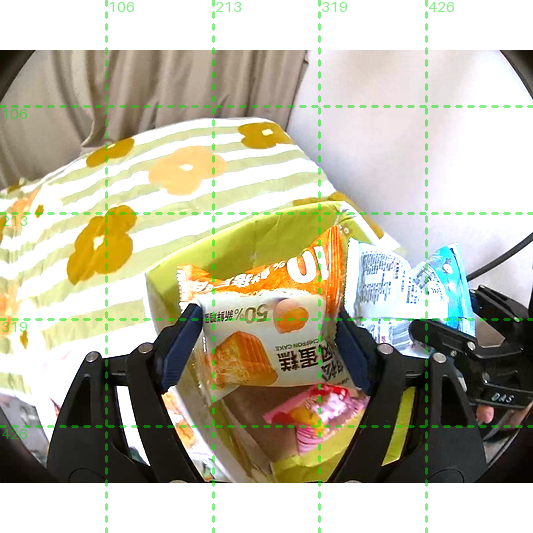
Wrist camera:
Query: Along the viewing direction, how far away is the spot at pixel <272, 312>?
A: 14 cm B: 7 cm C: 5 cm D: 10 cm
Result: D
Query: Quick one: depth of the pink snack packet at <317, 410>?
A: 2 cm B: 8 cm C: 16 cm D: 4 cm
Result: C
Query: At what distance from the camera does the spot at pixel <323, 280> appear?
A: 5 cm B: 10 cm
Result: B
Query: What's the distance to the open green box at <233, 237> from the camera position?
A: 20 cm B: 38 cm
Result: A
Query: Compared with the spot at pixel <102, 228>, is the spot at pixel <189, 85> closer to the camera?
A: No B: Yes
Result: A
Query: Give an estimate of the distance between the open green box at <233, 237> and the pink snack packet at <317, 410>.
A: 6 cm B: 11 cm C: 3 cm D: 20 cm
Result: D
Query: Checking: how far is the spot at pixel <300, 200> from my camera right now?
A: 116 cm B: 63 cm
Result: B
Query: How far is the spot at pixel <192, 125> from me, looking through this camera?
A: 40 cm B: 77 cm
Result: B
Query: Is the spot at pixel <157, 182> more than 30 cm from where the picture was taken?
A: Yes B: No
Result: A
